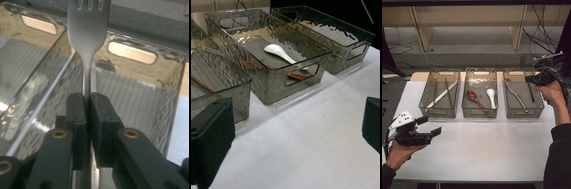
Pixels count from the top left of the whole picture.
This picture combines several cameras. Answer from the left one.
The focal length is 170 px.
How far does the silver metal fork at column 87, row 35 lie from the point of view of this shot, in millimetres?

88 mm

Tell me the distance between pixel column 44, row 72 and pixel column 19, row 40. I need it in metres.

0.156 m

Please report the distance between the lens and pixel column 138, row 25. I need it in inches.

53.8 in

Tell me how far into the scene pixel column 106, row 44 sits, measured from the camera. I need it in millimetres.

309 mm

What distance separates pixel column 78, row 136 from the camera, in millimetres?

74 mm

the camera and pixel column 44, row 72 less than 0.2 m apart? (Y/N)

N

